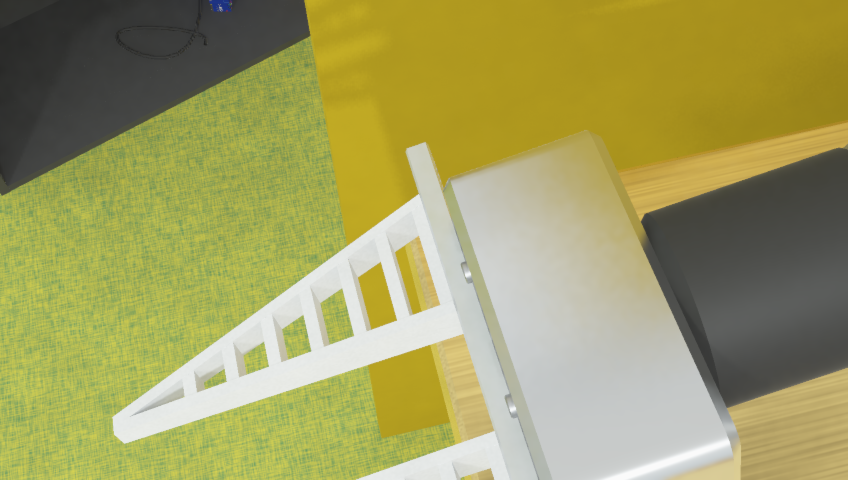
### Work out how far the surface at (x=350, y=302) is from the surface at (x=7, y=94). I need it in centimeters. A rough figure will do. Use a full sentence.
The straight-line distance between the surface at (x=350, y=302) and the surface at (x=7, y=94) is 134 centimeters.

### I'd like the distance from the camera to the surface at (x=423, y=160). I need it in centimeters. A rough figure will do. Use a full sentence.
The distance between the lens and the surface at (x=423, y=160) is 28 centimeters.

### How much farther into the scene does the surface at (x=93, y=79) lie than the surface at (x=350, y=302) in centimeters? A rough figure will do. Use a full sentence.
Compared with the surface at (x=350, y=302), the surface at (x=93, y=79) is farther from the lens by 122 centimeters.

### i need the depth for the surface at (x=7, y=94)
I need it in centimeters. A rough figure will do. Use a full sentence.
Looking through the camera, the surface at (x=7, y=94) is about 147 centimeters away.

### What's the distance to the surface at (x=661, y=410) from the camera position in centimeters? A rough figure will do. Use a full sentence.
Along the camera's viewing axis, the surface at (x=661, y=410) is 21 centimeters out.

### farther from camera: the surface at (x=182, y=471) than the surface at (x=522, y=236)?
Yes.

